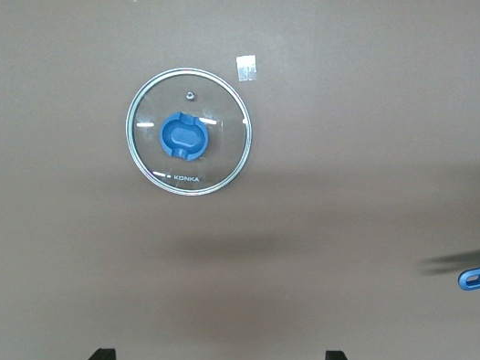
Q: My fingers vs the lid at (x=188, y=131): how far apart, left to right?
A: Probably 62 millimetres to the left.
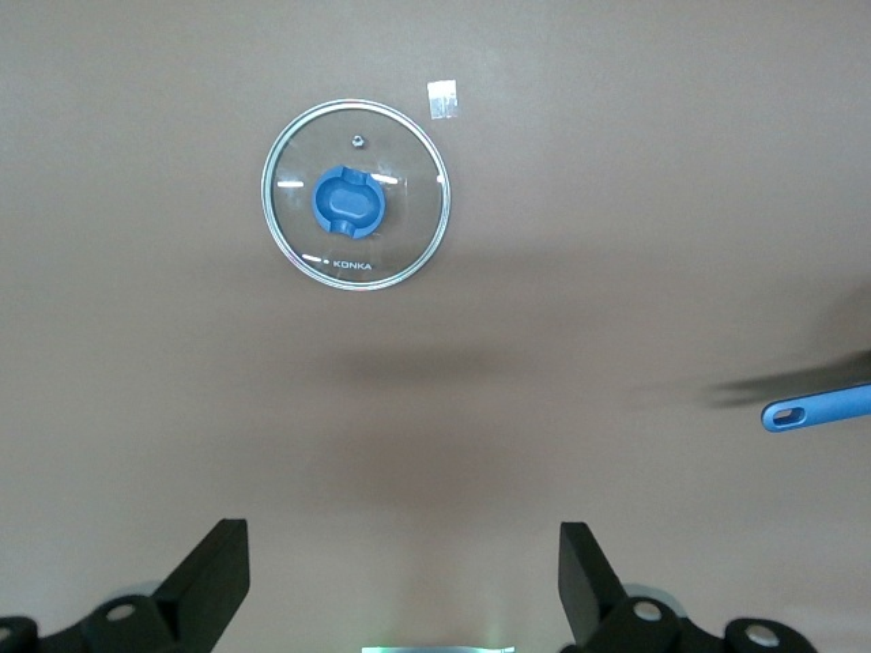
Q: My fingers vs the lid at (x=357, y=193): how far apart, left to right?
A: Probably 60 millimetres to the left.
